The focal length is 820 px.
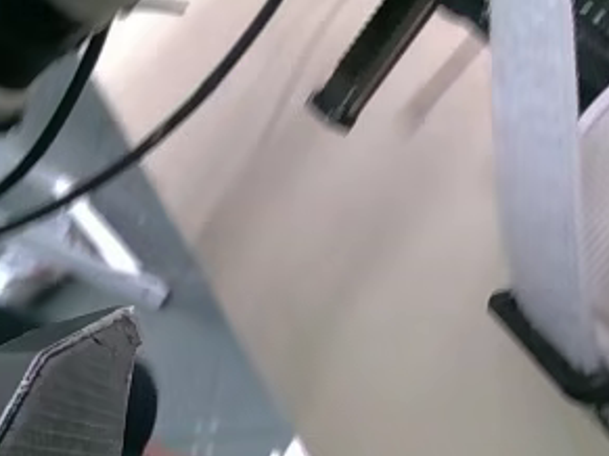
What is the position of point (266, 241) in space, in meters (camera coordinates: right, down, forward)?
(-0.012, 0.005, 0.271)

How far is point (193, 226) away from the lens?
0.31 metres

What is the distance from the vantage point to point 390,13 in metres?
0.20

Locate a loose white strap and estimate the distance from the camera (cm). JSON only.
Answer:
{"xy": [534, 130], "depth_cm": 11.2}

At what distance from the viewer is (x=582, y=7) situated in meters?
0.17

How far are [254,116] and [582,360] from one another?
20.9cm

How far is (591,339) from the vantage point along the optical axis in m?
0.11

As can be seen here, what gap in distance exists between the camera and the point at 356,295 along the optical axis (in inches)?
9.03

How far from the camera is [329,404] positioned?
0.22m

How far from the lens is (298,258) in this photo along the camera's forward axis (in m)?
0.26

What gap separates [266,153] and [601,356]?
18.9 centimetres

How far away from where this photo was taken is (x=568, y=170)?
0.11 metres

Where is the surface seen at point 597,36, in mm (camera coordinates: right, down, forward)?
(60, -39, 166)
